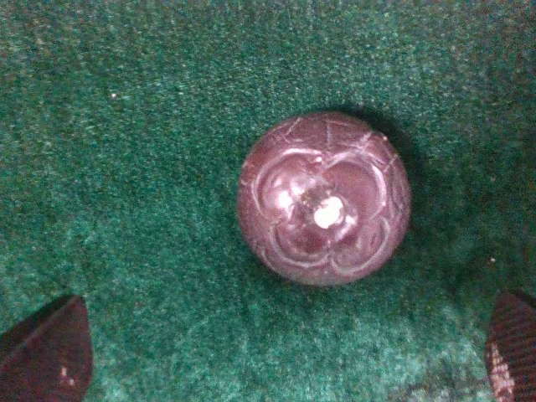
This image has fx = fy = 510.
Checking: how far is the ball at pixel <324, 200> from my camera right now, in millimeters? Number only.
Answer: 152
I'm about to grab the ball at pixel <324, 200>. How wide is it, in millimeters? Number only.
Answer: 56
